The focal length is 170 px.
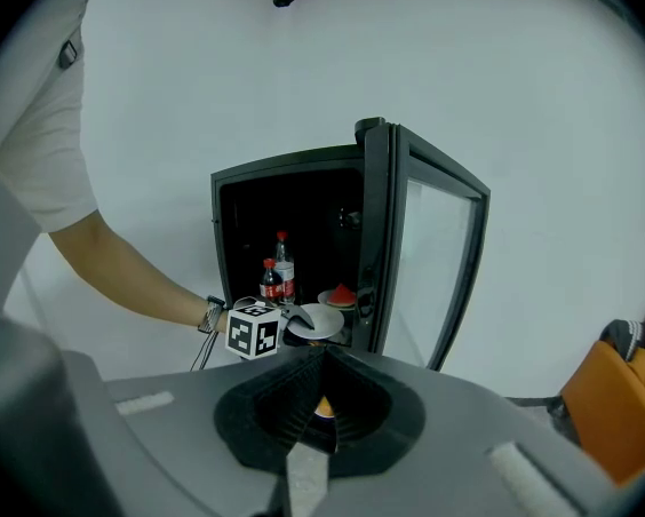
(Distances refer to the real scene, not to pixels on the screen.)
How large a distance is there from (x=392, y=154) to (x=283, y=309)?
32.5 centimetres

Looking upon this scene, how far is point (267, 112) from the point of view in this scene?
0.64m

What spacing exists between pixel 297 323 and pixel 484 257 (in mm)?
649

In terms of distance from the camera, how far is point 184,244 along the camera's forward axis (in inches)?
20.98

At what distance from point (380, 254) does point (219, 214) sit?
0.36m

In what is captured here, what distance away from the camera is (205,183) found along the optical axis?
561 mm

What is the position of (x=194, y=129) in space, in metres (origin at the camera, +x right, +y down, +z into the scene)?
(-0.472, -0.478, 0.473)

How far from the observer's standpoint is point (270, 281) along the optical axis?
1.436 ft

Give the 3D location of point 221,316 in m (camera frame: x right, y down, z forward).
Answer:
(-0.211, 0.118, 0.320)

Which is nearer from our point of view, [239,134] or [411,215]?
[411,215]

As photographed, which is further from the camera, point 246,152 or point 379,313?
point 246,152

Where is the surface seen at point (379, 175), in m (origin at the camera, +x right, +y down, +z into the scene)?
(0.054, -0.080, 0.153)

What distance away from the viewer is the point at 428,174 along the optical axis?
191 millimetres

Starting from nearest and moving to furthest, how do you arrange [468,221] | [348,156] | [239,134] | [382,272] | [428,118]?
[382,272] → [348,156] → [468,221] → [428,118] → [239,134]

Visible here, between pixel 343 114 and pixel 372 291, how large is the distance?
72.0 centimetres

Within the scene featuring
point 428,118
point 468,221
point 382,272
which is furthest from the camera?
point 428,118

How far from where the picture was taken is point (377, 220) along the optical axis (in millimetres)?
163

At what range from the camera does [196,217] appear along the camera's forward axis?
555mm

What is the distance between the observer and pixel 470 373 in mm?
570

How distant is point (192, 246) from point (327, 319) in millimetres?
550

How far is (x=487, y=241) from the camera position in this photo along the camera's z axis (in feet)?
1.49

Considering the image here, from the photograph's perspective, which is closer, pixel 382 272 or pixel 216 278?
pixel 382 272

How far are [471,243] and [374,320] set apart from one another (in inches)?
13.79
